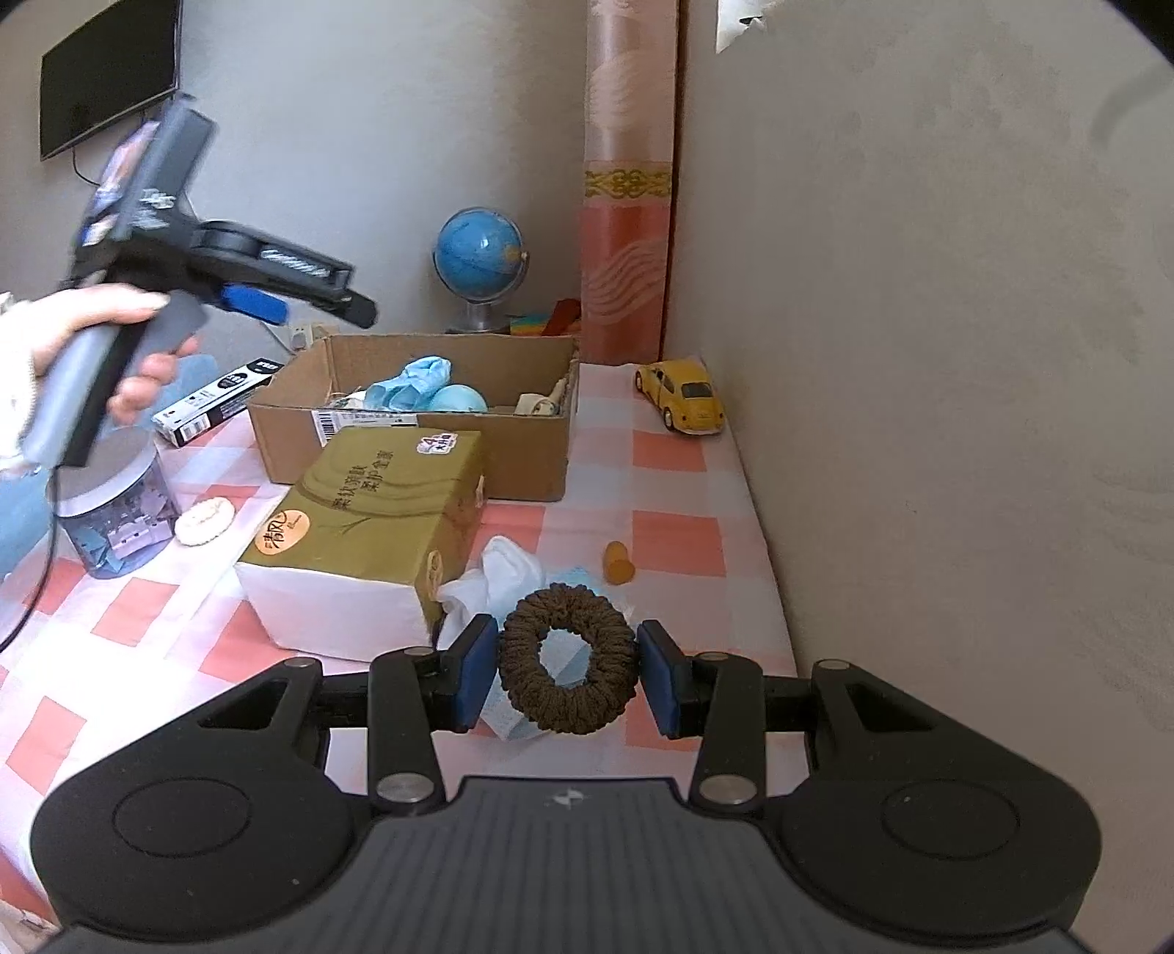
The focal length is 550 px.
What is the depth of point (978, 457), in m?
0.133
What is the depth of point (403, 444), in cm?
30.3
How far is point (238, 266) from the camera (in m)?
0.213
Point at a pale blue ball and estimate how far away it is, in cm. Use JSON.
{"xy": [458, 396], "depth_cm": 39.0}
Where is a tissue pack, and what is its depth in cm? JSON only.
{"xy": [365, 528], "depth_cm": 24.0}
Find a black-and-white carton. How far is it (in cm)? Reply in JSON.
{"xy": [213, 403], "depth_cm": 45.6}
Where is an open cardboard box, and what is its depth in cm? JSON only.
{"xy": [520, 455], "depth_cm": 33.8}
